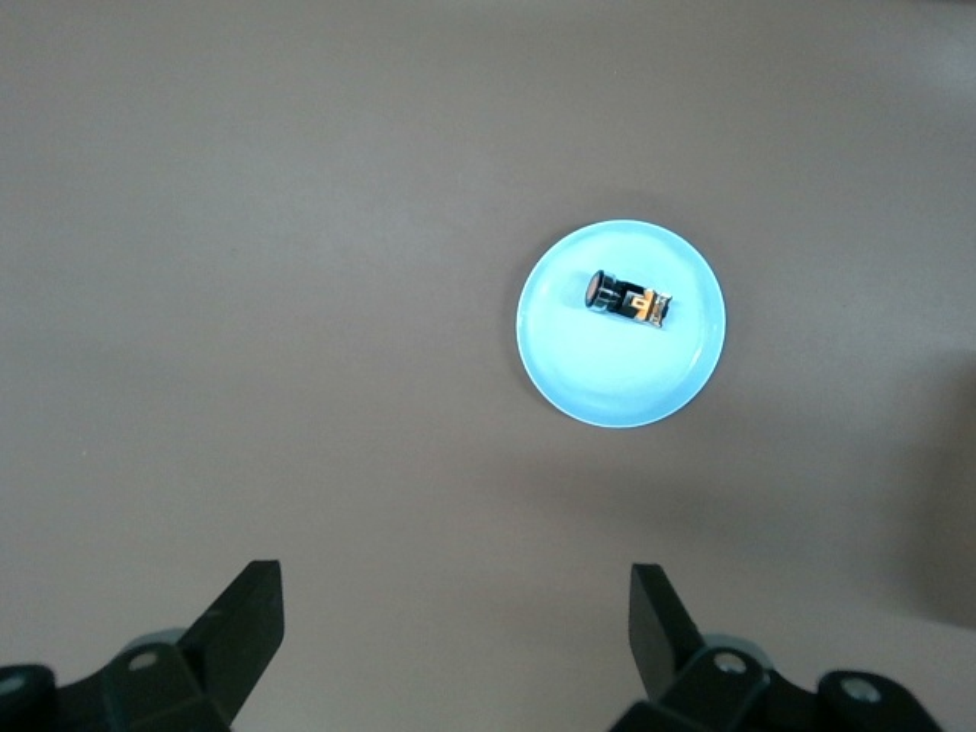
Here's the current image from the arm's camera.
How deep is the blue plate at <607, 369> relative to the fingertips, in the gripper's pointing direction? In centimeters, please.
38.8 cm
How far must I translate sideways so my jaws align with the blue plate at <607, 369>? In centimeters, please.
right 11.6 cm
